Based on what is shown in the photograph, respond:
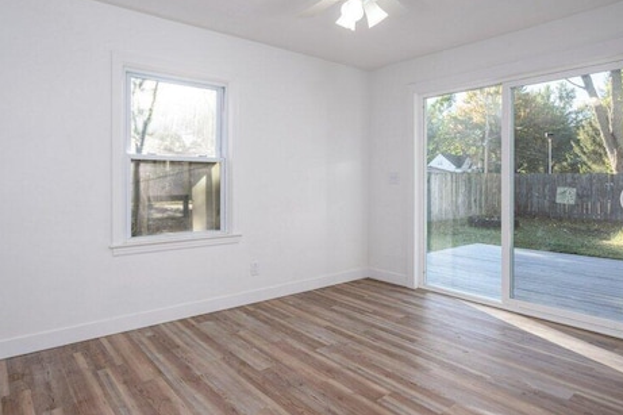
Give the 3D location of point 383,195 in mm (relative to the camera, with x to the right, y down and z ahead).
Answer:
(895, -164, 5129)

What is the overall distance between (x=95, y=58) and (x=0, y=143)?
95cm

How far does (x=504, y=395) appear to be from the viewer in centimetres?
250

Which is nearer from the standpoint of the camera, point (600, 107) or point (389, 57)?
point (600, 107)

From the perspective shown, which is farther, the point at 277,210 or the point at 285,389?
the point at 277,210

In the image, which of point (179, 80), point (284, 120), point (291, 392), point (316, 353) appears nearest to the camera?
point (291, 392)

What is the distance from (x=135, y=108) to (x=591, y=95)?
3.95 meters

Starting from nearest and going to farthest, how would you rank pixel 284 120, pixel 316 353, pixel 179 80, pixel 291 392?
pixel 291 392 → pixel 316 353 → pixel 179 80 → pixel 284 120

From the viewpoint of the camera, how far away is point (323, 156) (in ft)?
15.7

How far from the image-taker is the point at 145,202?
3.49 meters

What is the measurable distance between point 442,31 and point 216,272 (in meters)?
3.17

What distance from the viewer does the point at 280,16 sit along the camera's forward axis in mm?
3409

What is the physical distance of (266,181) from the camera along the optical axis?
168 inches

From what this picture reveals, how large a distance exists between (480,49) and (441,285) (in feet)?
8.46

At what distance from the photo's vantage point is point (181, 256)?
3.66 metres

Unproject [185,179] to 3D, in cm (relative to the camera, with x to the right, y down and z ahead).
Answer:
(-119, -27, 372)

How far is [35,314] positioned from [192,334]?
115cm

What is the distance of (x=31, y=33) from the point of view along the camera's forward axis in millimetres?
2769

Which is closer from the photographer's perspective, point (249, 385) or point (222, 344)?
point (249, 385)

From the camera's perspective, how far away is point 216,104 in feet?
12.8

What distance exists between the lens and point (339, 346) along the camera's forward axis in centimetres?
314

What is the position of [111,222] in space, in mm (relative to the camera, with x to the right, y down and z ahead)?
(-1641, 118, 3213)

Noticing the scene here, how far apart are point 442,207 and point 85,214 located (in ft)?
11.9
